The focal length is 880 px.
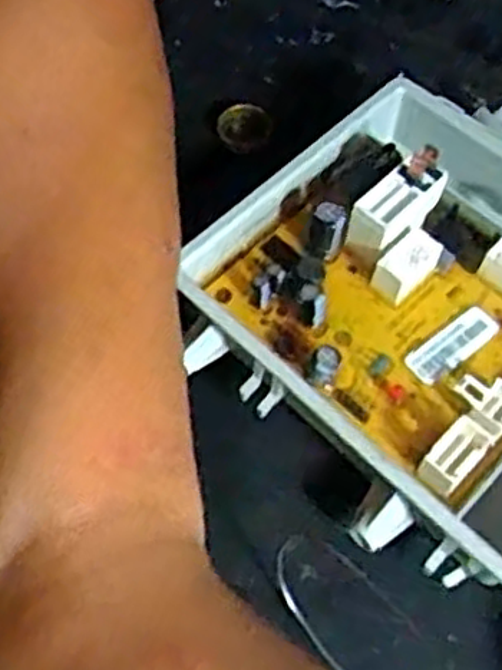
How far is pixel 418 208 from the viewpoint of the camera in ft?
0.864

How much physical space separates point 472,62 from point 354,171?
0.096 meters

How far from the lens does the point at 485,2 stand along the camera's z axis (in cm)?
34.6

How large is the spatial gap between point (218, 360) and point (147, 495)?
0.234ft

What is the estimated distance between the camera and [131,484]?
7.54 inches

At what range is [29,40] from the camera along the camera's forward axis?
0.236 m

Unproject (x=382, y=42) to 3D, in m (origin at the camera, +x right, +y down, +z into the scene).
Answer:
(0.052, -0.114, 0.334)

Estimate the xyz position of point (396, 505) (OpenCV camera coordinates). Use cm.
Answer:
(3.6, 4.2, 23.5)

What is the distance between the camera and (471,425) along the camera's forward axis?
243 millimetres

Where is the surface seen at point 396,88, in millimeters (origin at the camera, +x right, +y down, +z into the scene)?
(49, -83, 289)

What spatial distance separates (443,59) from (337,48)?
0.133ft

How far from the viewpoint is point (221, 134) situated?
0.304m

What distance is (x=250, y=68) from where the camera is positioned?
32.5 centimetres

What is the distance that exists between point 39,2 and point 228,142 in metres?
0.086

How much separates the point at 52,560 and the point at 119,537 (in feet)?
0.045

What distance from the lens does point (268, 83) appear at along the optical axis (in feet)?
1.053

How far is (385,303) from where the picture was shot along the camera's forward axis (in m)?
0.268

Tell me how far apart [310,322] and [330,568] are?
0.066 metres
